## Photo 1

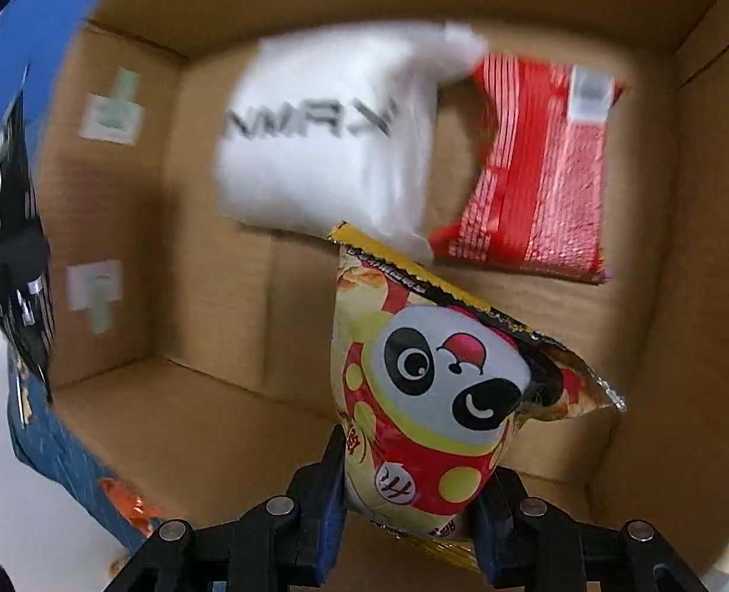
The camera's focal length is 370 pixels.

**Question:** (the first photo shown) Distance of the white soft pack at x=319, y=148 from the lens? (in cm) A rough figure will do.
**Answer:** 12

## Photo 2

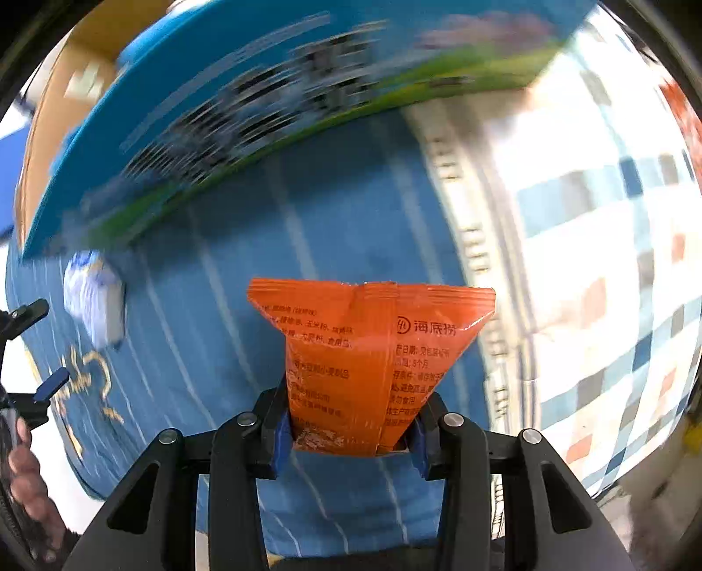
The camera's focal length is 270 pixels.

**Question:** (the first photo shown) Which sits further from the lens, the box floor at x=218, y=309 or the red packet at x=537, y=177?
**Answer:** box floor

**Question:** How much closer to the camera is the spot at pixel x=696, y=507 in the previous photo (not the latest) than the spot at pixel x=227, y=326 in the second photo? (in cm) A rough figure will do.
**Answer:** 11

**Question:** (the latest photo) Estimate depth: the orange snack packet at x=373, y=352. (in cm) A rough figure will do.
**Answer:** 7

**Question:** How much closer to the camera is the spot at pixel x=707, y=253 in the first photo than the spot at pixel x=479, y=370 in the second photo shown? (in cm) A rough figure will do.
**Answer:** 6

